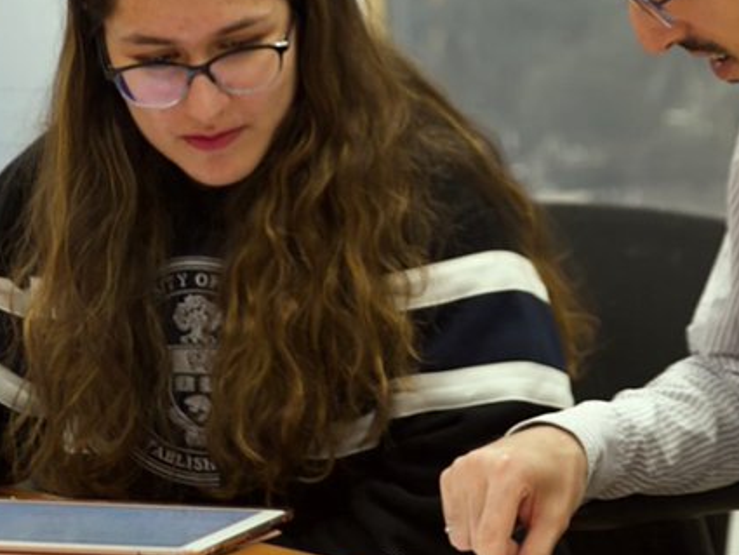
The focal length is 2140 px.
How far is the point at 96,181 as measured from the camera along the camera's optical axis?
1835 mm

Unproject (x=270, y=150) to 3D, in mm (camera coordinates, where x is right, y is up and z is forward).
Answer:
(-84, 107, 1807)

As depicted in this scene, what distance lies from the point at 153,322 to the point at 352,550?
11.2 inches

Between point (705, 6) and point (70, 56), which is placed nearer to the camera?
point (705, 6)

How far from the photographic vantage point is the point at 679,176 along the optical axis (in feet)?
12.0

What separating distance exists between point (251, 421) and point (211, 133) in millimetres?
244

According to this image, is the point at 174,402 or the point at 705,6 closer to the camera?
the point at 705,6

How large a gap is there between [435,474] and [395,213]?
0.23 metres

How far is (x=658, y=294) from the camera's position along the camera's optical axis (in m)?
2.05

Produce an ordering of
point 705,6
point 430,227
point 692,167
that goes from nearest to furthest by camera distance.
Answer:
point 705,6 < point 430,227 < point 692,167

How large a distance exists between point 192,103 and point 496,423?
359 mm

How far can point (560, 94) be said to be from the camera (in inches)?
151

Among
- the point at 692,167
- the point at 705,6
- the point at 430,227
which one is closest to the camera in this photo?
the point at 705,6

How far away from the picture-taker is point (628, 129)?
3713 millimetres

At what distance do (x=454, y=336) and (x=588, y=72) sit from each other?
212 cm

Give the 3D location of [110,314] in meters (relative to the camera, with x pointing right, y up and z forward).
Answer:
(-0.21, -0.03, 1.77)

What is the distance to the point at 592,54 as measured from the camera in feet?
12.3

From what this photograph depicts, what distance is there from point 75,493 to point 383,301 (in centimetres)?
31

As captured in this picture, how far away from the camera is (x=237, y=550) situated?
1.50 m

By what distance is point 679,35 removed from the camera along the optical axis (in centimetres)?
152

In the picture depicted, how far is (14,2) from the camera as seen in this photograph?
512 centimetres

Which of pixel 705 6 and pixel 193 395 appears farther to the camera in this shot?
pixel 193 395

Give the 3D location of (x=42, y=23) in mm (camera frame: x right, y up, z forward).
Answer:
(-767, 596, 5020)
